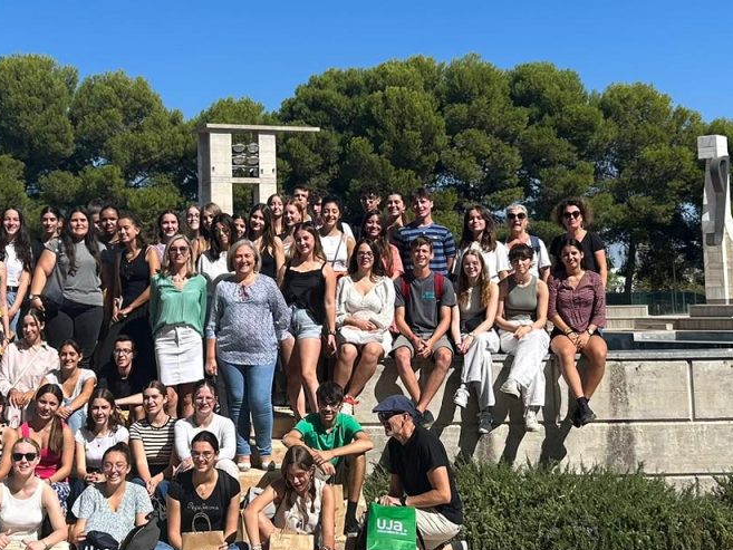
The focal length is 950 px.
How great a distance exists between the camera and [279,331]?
6.43 metres

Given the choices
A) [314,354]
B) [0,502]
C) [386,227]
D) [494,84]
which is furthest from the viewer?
[494,84]

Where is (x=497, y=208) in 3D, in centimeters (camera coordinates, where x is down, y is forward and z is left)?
(-279, 3995, -538)

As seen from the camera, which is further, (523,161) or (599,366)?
(523,161)

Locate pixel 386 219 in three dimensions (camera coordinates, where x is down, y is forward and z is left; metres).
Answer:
(-0.45, 7.75, -0.16)

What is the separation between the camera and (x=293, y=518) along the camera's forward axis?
5300mm

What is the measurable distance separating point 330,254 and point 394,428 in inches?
89.2

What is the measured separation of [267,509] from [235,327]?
1.24 metres

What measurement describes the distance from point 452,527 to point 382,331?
157cm

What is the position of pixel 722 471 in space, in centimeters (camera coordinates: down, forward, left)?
(137, 686, -247)

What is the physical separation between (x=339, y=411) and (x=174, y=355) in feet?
4.33

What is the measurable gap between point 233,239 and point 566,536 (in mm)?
3239

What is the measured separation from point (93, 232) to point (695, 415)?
4511mm

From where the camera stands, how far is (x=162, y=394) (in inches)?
232

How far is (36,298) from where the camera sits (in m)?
6.53

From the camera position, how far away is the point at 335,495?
528 centimetres

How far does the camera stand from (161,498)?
18.4ft

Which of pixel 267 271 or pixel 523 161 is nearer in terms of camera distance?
pixel 267 271

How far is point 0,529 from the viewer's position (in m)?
5.30

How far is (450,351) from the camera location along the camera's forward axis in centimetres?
655

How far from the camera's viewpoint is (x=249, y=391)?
628cm

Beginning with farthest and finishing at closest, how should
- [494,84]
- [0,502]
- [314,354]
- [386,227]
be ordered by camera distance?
[494,84]
[386,227]
[314,354]
[0,502]

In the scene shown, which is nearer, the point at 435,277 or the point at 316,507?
the point at 316,507
